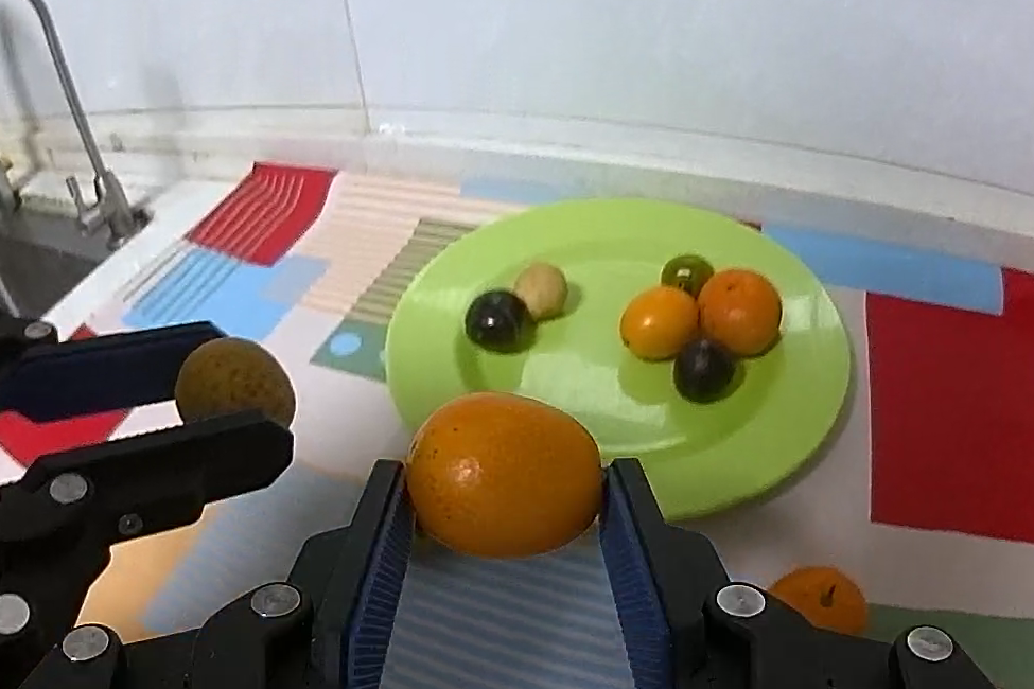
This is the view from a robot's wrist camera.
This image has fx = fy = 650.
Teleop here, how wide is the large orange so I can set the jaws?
34 millimeters
